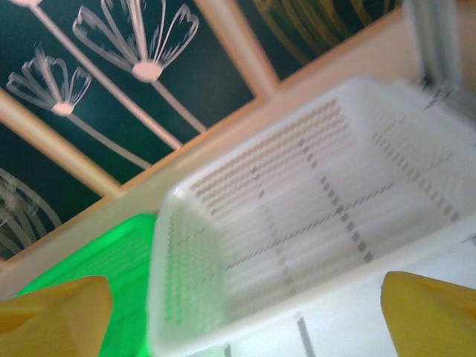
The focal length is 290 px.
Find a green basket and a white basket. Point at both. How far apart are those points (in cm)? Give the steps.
Green basket: at (117, 256), depth ≈ 52.1 cm
White basket: at (354, 187), depth ≈ 39.7 cm
Difference in the image plane ≈ 39.2 cm
Depth difference = 52.1 - 39.7 = 12.4 cm
Distance = √(difference in the image plane² + depth difference²) = √(39.2² + 12.4²) = 41.1 cm
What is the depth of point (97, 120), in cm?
47.6
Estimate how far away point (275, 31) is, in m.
0.43
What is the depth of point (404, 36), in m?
0.45
